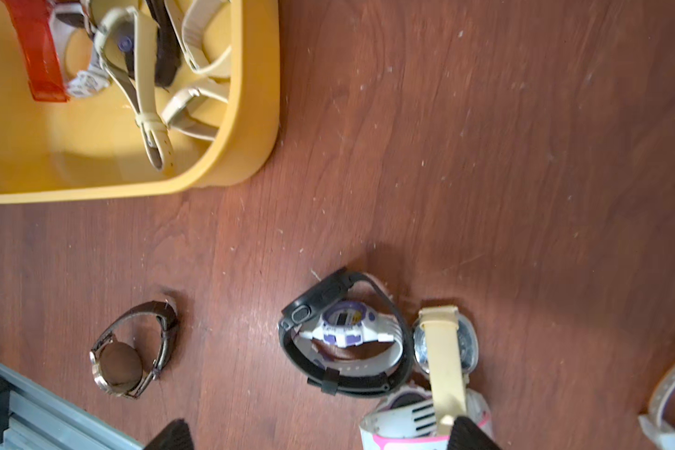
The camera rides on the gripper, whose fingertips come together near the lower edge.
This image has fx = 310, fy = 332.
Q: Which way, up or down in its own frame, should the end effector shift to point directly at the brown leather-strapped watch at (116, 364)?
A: Down.
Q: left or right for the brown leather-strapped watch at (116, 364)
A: Left.
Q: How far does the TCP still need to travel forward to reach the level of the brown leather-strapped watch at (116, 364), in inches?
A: 4.6 inches.
